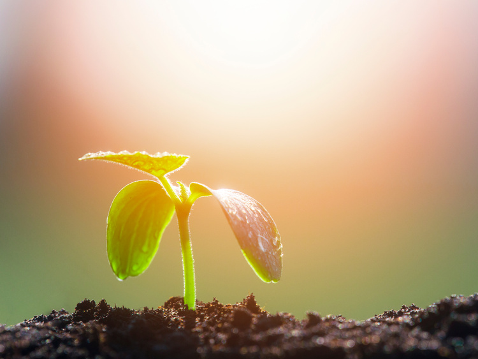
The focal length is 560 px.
### So how long's the plant stem at (184, 242) (inches)?
2.0

### What does the yellow-green leaf at (143, 161) measure lengthwise (inches)?
1.4

### Need the green sprout at (159, 208)'s length. In inches, please.
3.2

### What distance separates the plant stem at (184, 242) from the camera (inches)?
8.1

